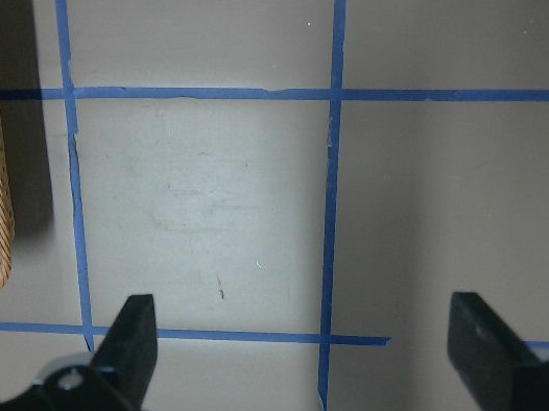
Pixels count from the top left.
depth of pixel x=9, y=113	44 centimeters
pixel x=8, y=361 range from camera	52 centimeters
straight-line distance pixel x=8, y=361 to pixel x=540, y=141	56 centimeters
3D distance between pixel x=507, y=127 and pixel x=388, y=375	26 centimeters
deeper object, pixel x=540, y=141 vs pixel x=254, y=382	pixel x=254, y=382
